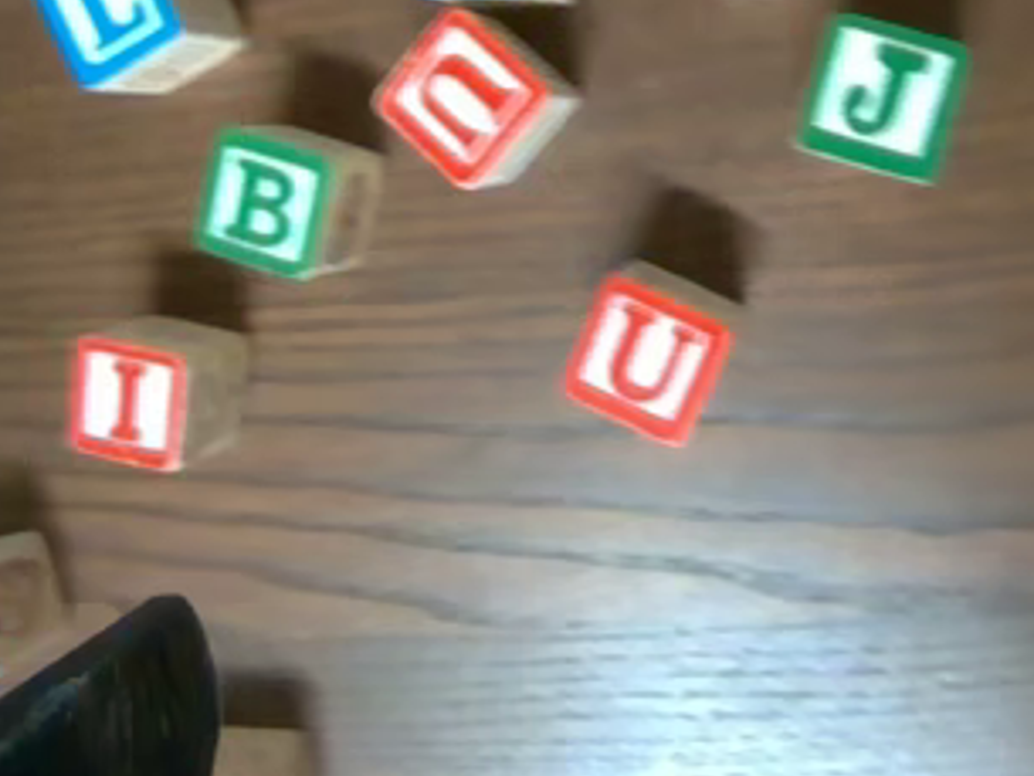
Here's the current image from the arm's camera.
Q1. How wide is the green cube @ (889, 79), for grasping purposes in centimeters? A rough figure will do. Format: JSON
A1. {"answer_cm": 3}

Q2. Guess how far the green cube @ (889, 79) is from the lens. Report lengths in centimeters. A rough figure will do. Format: JSON
A2. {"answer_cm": 23}

